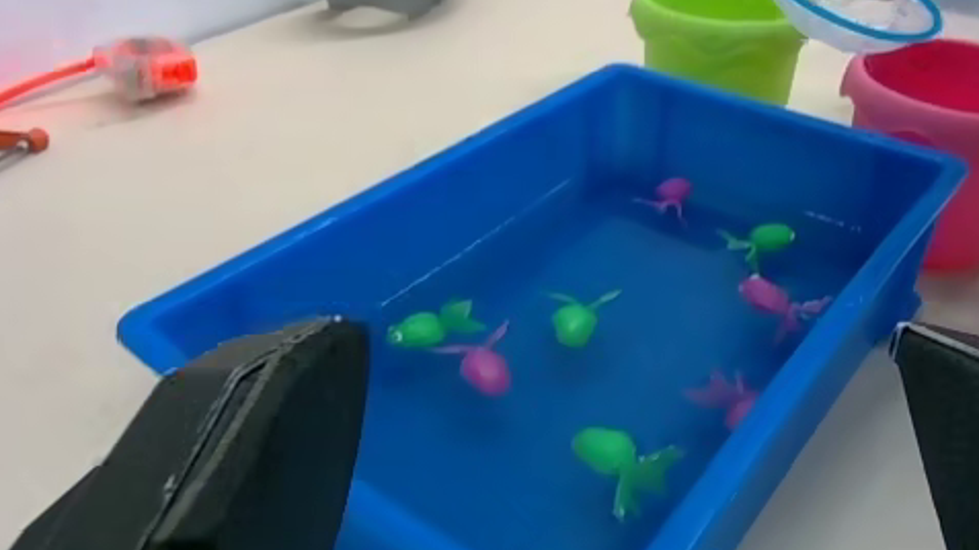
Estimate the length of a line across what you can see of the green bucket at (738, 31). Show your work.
Actual size: about 10.5 cm
Edges: (632, 1), (798, 48)
Size in the image = sqrt((798 - 632)^2 + (48 - 1)^2) = 173 px
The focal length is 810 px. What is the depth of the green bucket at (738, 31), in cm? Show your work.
Distance = focal length * actual size / size in the image = 810 * 10.5 / 173 = 49.2 cm
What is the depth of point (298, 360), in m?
0.08
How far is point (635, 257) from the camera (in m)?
0.42
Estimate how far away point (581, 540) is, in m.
0.28
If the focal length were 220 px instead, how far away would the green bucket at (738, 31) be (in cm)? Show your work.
Distance = focal length * actual size / size in the image = 220 * 10.5 / 173 = 13.4 cm
